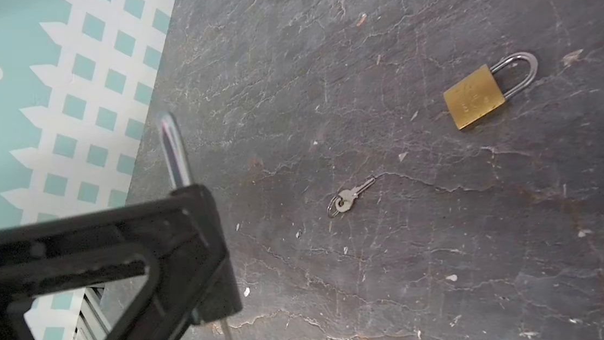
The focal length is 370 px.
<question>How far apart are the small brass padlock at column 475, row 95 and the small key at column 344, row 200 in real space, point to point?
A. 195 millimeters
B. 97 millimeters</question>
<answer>B.</answer>
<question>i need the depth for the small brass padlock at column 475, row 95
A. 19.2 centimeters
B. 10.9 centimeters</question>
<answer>A.</answer>
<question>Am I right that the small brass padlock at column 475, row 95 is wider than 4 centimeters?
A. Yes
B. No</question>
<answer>B.</answer>
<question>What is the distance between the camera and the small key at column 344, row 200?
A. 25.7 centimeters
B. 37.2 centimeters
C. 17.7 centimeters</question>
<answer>A.</answer>
